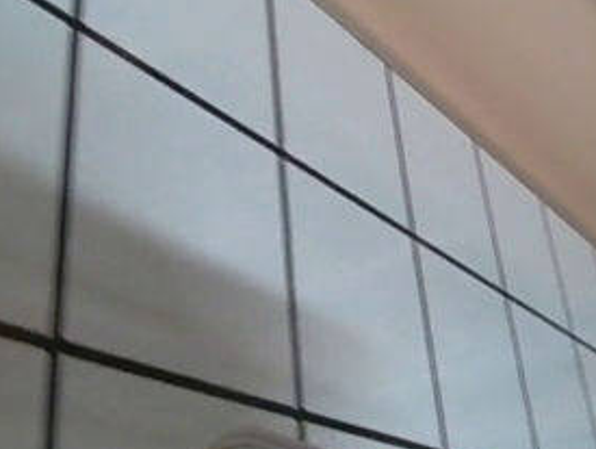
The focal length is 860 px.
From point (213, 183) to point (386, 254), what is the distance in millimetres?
112

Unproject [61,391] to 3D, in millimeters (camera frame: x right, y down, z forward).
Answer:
(-57, 40, 204)

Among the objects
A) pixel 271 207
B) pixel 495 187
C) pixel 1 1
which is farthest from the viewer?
pixel 495 187

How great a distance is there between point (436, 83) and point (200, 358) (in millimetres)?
309

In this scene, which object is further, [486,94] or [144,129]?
[486,94]

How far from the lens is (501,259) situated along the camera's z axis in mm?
487

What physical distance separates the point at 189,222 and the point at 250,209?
0.04 m

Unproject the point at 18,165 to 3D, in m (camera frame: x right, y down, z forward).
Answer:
(-0.072, -0.015, 0.217)

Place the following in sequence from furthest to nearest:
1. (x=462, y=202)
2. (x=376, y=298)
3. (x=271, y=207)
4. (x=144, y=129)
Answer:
1. (x=462, y=202)
2. (x=376, y=298)
3. (x=271, y=207)
4. (x=144, y=129)

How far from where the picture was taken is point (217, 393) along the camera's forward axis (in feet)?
0.82

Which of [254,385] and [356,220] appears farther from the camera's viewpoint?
[356,220]

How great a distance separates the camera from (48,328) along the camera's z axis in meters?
0.21

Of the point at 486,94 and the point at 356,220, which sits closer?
the point at 356,220

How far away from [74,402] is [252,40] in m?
0.18

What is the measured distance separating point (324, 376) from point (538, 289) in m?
0.26

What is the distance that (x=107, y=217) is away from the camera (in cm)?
23.7

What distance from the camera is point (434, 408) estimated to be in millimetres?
358

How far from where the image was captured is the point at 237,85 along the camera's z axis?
316 mm

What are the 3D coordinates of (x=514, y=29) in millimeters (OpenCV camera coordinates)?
(122, -111, 487)

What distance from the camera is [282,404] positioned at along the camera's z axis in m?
0.28

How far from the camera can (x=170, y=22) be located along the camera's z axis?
29.4 centimetres

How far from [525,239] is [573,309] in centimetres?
6.9

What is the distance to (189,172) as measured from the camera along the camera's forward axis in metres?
0.28
